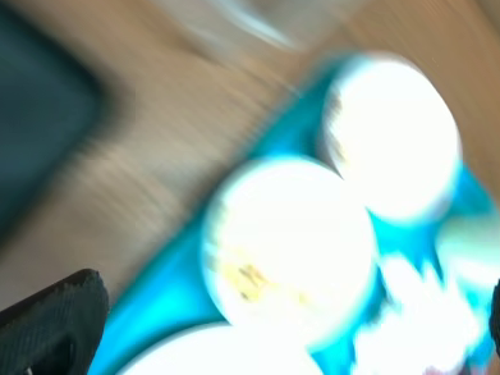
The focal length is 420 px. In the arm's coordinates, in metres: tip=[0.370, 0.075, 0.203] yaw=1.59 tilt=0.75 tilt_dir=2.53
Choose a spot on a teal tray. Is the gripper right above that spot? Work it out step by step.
Teal tray: at (164, 305)
Spot straight below the gripper: (148, 228)
Gap right in the picture ≈ 0.012 m
Gap up in the picture ≈ -0.050 m
Picture right, in the arm's axes = (cos(yaw), sin(yaw)) = (cos(1.59), sin(1.59)) = (-0.019, 1.000)
Picture up, in the arm's axes = (-sin(yaw), cos(yaw)) = (-1.000, -0.019)
Move = gap right * picture right + gap up * picture up = 0.012 * (-0.019, 1.000) + (-0.050) * (-1.000, -0.019) = (0.050, 0.013) m
Goal = tip + move = (0.370, 0.075) + (0.050, 0.013) = (0.420, 0.088) m
Distance to move = sqrt(0.050^2 + 0.013^2) = 0.052 m
Lined up (within 0.02 m)? 0.052 >= 0.02, so no
